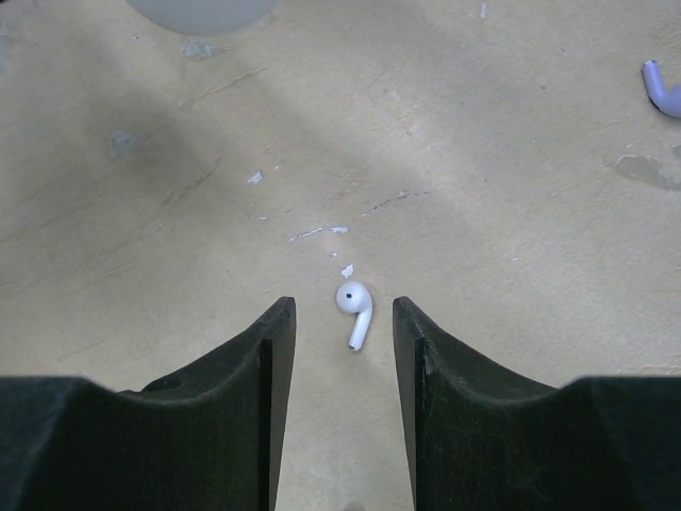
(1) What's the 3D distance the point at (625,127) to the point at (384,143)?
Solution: Looks like 11.9 cm.
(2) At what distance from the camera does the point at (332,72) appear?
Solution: Estimated at 22.8 cm.
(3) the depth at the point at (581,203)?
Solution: Depth: 20.3 cm.
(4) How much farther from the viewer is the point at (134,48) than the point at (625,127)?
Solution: About 4.2 cm.
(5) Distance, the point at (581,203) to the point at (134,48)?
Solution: About 26.5 cm apart.
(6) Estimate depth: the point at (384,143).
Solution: Approximately 21.9 cm.
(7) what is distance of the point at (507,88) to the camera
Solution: Its depth is about 21.5 cm.
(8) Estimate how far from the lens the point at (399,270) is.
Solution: About 21.0 cm.
